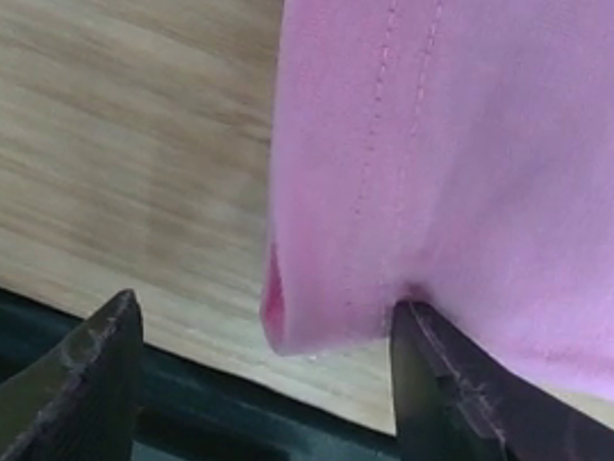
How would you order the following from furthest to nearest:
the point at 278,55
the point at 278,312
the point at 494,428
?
the point at 278,312 → the point at 278,55 → the point at 494,428

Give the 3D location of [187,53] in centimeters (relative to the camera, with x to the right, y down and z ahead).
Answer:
(-1.8, -2.7, 13.4)

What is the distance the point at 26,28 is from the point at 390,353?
80 millimetres

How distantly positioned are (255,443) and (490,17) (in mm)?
94

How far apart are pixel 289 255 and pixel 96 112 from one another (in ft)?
0.13

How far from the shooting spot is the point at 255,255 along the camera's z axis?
15.1 cm

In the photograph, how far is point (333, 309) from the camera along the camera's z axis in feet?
0.50

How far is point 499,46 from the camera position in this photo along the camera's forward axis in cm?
12.5

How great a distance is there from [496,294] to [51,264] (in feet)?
0.26

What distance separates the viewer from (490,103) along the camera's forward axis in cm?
12.9

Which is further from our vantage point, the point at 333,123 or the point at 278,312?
the point at 278,312

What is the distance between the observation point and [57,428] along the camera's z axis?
0.309 feet

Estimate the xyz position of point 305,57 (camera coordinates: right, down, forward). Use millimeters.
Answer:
(0, -25, 130)

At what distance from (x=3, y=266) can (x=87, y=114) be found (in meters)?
0.04

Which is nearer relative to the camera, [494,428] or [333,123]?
[494,428]

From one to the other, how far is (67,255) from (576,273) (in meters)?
0.09

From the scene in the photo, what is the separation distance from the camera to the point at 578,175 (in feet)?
0.43

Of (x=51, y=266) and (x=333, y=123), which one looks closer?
(x=333, y=123)

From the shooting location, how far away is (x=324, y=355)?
0.16 metres

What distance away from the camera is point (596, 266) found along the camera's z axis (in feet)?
0.46

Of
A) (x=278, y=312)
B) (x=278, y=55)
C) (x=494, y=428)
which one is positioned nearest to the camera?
(x=494, y=428)

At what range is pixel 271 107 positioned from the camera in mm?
136

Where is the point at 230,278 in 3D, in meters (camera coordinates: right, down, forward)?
(-0.013, 0.008, 0.155)
